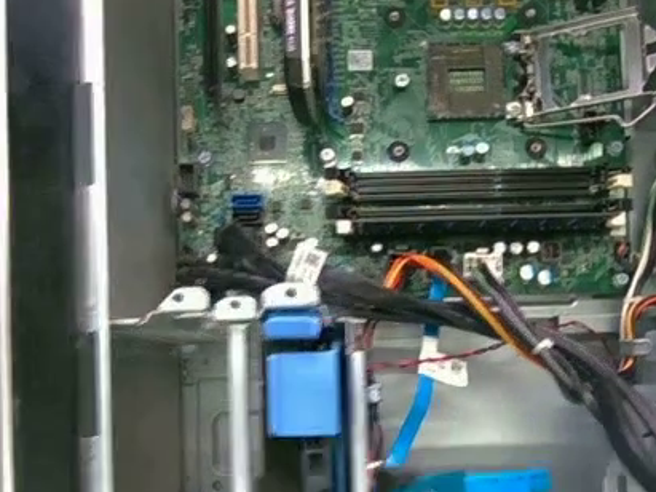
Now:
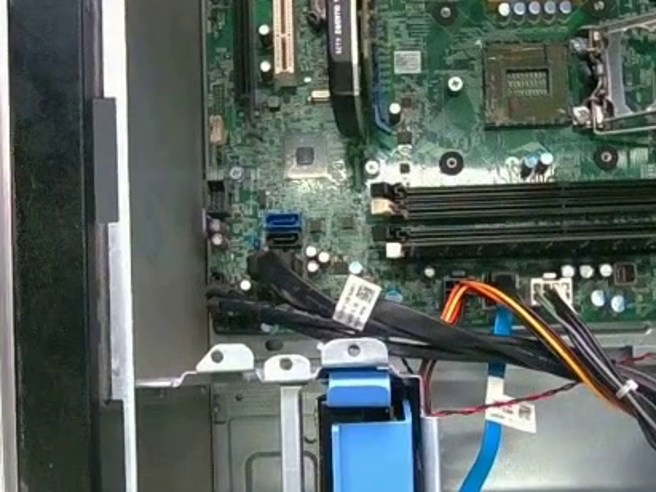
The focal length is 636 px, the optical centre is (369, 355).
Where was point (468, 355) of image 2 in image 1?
[405, 316]
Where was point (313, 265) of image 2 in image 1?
[272, 241]
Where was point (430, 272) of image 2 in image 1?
[377, 247]
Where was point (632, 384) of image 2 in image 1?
[548, 342]
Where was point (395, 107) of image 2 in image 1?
[347, 100]
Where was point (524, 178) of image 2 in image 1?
[462, 165]
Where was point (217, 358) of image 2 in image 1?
[178, 299]
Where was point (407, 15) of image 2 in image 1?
[360, 18]
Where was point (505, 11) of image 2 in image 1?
[446, 16]
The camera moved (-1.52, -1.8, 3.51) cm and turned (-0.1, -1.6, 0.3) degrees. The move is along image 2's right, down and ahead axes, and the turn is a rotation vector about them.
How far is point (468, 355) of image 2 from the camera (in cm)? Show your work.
Same point in image 1: (405, 316)
Lens distortion: small
With the camera's turn undone = (405, 316) rotated by (0.1, 1.6, -0.3) degrees = (423, 315)
Disparity in x = 423 - 468 = -45 px
Pixels from centre = 423 - 369 = 54 px
Depth = (focal length · move right - pixels from centre · move ahead) / disparity = (636 · (-1.52) - 54 · 3.51) / (-45) = (-966.72 - 189.54) / (-45) = -1156.26 / (-45) = 25.7 cm
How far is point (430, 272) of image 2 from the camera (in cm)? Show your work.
Same point in image 1: (377, 247)
Lens distortion: small
With the camera's turn undone = (377, 247) rotated by (0.1, 1.6, -0.3) degrees = (394, 246)
Disparity in x = 394 - 430 = -36 px
Pixels from centre = 394 - 369 = 25 px
Depth = (focal length · move right - pixels from centre · move ahead) / disparity = (636 · (-1.52) - 25 · 3.51) / (-36) = (-966.72 - 87.75) / (-36) = -1054.47 / (-36) = 29.3 cm
